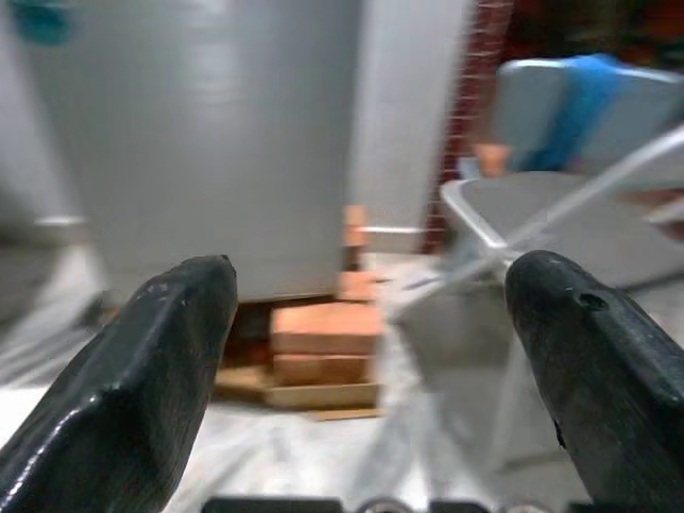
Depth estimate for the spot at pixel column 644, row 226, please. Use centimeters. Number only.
77.7

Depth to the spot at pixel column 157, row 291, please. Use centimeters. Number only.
7.5

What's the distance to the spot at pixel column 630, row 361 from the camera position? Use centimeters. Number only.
6.3

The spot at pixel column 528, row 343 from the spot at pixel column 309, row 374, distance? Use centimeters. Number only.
82.0

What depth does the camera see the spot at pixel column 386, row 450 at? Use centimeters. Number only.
83.9

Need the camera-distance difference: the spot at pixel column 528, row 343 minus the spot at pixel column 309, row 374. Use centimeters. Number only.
-78.1

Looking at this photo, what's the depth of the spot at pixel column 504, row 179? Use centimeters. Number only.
85.5

